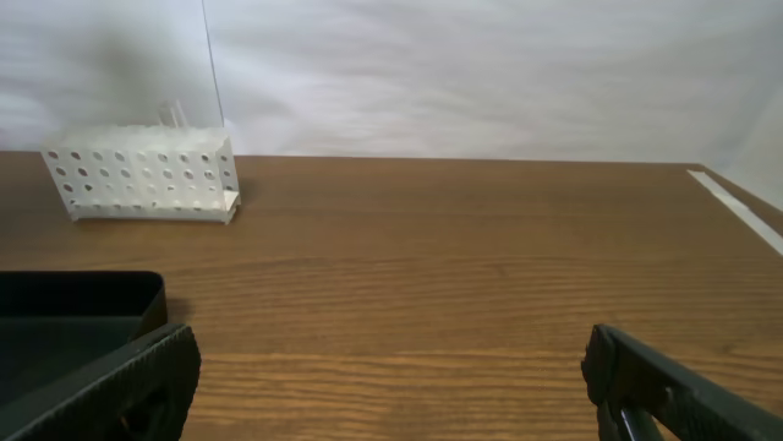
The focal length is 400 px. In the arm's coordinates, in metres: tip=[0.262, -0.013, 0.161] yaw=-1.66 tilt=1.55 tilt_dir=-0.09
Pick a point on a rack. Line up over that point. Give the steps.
Rack: pixel (144, 180)
Where the gripper would land: below the picture
Gap right in the picture: about -0.269 m
Gap up in the picture: about 0.322 m
Picture right, in the arm's axes = (cos(yaw), sin(yaw)) = (cos(-1.66), sin(-1.66)) = (-0.089, -0.996)
Picture up, in the arm's axes = (-sin(yaw), cos(yaw)) = (0.996, -0.089)
Move = gap right * picture right + gap up * picture up = -0.269 * (-0.089, -0.996) + 0.322 * (0.996, -0.089) = (0.345, 0.239) m
Goal = tip + move = (0.262, -0.013) + (0.345, 0.239) = (0.607, 0.226) m
Length of the move = sqrt(0.345^2 + 0.239^2) = 0.420 m
Lined up before moving (within 0.02 m)? 0.420 >= 0.02, so no
